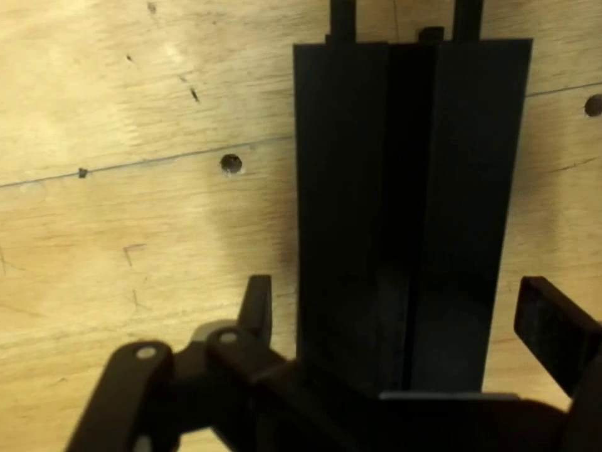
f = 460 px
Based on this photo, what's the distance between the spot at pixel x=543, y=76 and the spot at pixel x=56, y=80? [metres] The distance is about 0.210m.
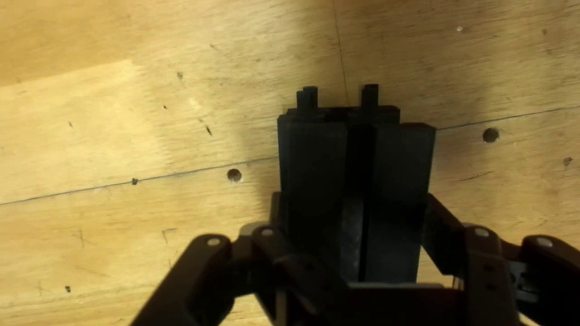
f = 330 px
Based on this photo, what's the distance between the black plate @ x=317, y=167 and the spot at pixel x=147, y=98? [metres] The distance is about 0.131m.
